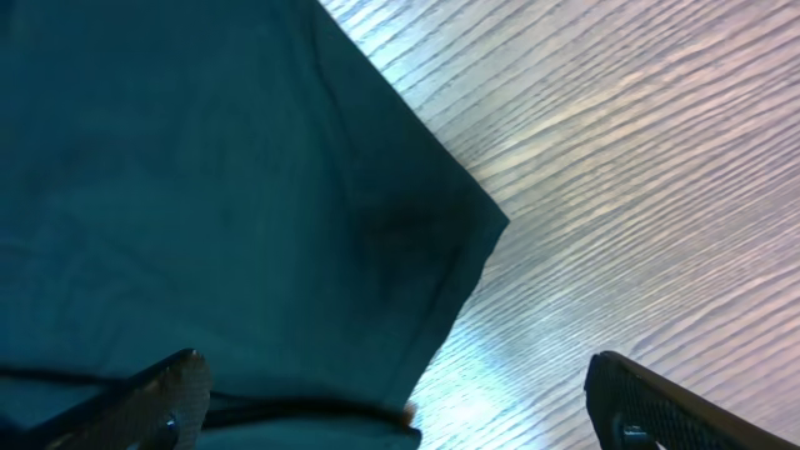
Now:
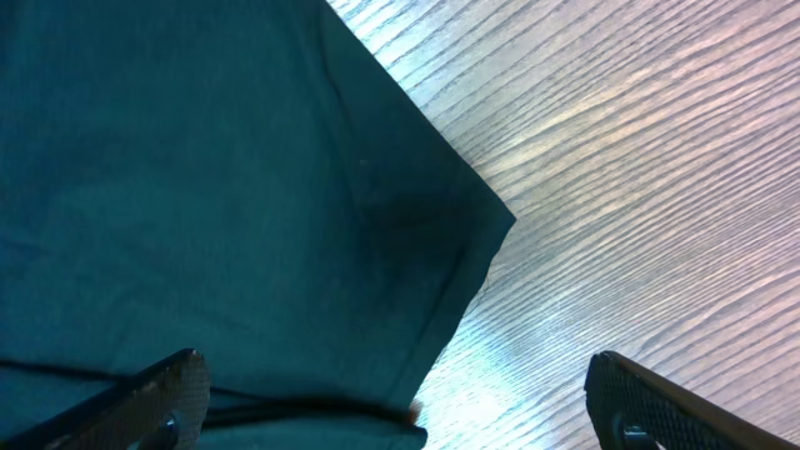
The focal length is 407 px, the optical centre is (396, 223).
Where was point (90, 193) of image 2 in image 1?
[82, 195]
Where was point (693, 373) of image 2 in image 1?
[684, 373]
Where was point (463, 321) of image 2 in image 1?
[456, 323]
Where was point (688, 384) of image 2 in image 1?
[681, 384]
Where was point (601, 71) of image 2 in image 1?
[593, 75]
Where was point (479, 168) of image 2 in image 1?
[473, 170]
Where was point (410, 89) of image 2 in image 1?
[404, 91]
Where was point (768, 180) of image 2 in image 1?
[758, 182]
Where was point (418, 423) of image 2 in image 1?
[412, 424]
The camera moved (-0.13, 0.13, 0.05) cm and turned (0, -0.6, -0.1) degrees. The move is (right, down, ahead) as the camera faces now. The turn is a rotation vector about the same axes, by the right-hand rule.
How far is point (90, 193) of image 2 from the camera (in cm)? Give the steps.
Same point in image 1: (82, 195)
Lens distortion: small
Without the rotation = (82, 195) rotated by (0, 0.6, 0.1) degrees = (89, 195)
Parallax in y = 195 - 193 = 2 px, too small to triangulate
Depth ≈ 25.5 cm
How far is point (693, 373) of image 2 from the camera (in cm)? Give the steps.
Same point in image 1: (684, 373)
Lens distortion: small
Without the rotation = (684, 373) rotated by (0, 0.6, 0.1) degrees = (690, 375)
Parallax in x = 690 - 693 = -3 px, too small to triangulate
Depth ≈ 28.2 cm
